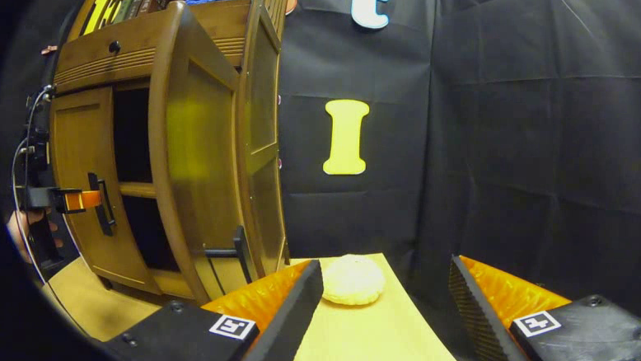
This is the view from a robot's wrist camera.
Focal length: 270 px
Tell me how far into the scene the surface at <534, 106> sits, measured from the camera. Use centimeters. 53.4 centimeters.
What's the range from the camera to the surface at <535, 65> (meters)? 0.494 meters.
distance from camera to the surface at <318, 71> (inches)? 36.2 inches.
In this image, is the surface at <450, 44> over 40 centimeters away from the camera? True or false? True.
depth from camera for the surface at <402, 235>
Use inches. 46.4 inches.
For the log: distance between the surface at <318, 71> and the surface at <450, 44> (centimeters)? 56.0 centimeters.
